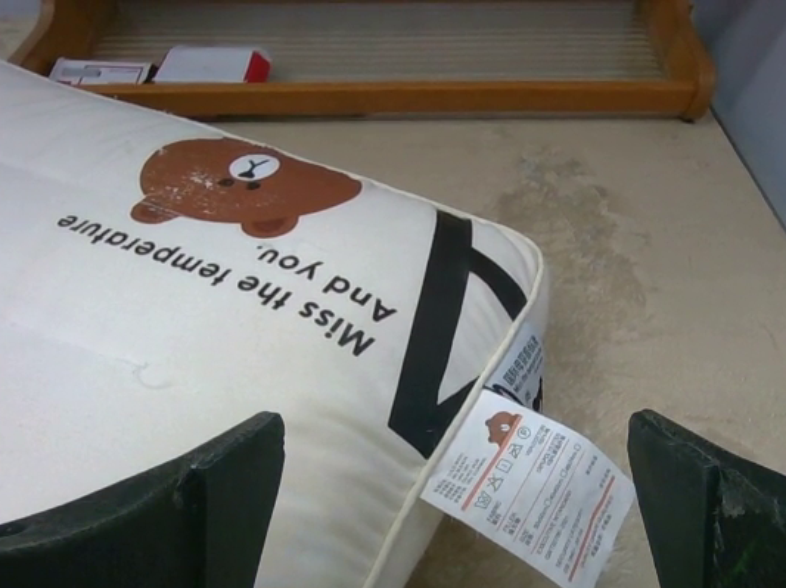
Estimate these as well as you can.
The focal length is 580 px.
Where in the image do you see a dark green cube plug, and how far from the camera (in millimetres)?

not found

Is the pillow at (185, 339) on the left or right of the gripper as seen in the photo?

left

